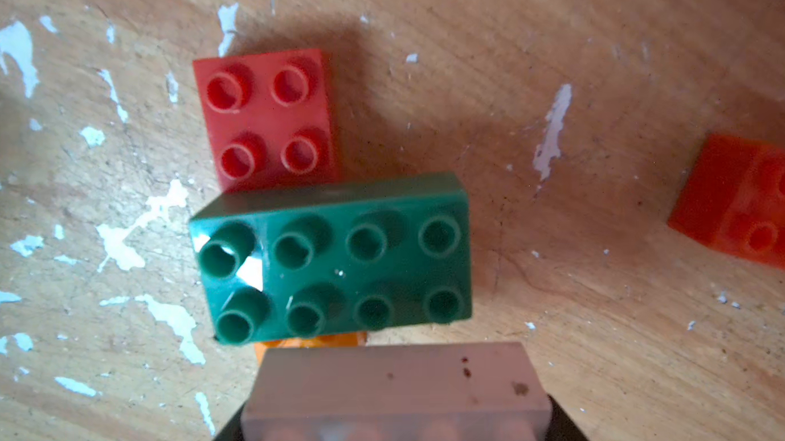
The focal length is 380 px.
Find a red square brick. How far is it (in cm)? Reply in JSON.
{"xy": [266, 118], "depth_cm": 9.9}
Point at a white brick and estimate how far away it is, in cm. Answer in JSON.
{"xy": [393, 435], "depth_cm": 7.9}
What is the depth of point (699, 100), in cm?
12.3
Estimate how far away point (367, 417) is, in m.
0.078
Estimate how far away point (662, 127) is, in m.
0.124
